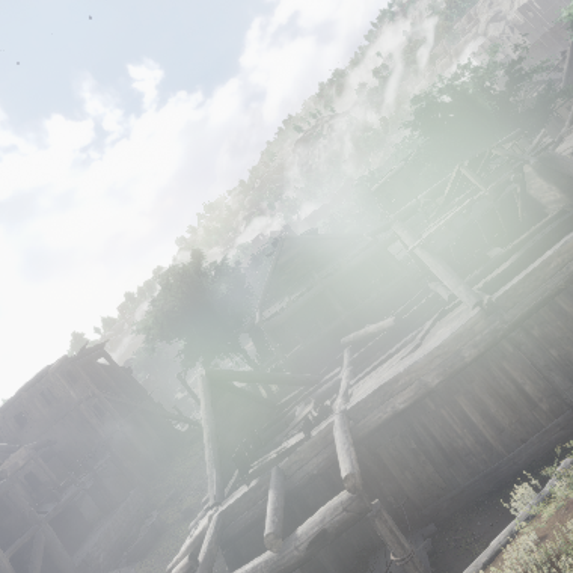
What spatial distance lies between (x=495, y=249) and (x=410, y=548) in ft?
35.0

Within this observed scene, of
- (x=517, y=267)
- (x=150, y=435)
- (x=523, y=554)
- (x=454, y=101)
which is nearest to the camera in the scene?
(x=523, y=554)

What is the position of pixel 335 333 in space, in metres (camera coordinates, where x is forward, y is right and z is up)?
(32.03, 3.02, -2.81)

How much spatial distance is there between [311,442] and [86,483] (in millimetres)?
16987

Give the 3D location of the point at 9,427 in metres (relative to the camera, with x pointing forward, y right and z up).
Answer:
(31.37, -17.71, -8.76)

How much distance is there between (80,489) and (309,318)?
15.8 metres

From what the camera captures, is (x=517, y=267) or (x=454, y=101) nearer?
(x=517, y=267)

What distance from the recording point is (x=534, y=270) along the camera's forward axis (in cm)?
1222

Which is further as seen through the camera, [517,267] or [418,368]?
[517,267]

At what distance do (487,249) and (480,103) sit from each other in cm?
1550

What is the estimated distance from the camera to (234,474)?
16658mm

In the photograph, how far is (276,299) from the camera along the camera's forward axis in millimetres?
32488

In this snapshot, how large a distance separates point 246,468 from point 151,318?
28.2 metres

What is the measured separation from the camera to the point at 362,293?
105 ft

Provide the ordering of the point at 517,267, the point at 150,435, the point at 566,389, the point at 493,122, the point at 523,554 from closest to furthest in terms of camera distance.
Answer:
the point at 523,554, the point at 566,389, the point at 517,267, the point at 493,122, the point at 150,435

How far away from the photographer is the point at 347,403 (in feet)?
45.3

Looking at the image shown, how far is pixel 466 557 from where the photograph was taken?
11.5m

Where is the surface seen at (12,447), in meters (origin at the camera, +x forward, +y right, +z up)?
(26.14, -14.51, -8.27)

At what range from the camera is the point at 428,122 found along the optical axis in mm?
33195

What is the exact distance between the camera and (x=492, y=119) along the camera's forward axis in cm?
3034

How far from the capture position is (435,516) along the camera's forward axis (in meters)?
13.0

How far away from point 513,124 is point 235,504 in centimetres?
3000

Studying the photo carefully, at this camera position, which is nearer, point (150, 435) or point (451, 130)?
point (451, 130)
